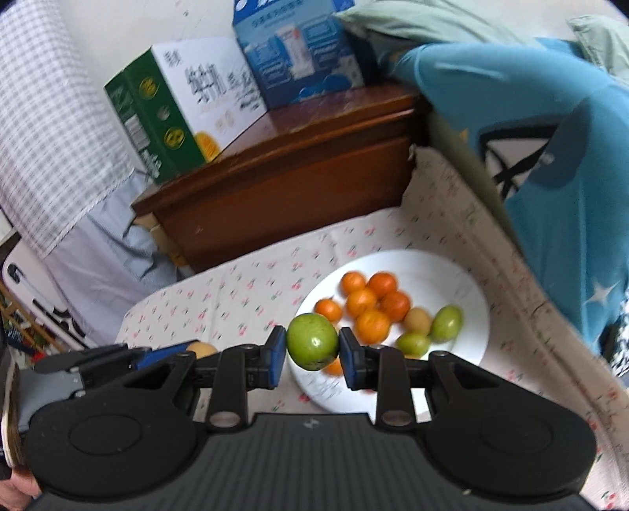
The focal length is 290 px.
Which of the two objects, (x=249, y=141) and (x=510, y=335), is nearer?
(x=510, y=335)

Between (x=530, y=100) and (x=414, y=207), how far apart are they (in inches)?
11.00

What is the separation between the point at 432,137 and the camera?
1.157 feet

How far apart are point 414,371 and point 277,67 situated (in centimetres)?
62.9

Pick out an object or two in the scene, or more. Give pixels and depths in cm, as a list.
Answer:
- green fruit (313,341): 13.2 cm

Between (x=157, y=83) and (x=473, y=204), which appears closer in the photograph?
(x=473, y=204)

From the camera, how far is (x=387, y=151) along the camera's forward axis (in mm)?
381

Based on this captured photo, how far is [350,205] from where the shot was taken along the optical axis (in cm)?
44.1

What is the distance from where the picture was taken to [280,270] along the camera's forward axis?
16.71 inches

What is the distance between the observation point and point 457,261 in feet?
1.008

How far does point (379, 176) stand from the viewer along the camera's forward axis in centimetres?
40.6

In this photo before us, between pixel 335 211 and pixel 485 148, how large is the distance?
27.2 cm

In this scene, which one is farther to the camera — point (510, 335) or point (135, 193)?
point (135, 193)

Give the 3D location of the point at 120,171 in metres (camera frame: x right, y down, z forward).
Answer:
(-0.504, -0.250, 0.626)

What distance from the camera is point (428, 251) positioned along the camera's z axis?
346mm

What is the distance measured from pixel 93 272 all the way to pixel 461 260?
0.774m

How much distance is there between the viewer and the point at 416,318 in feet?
0.844

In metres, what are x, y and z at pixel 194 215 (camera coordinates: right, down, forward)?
(-0.194, -0.084, 0.456)
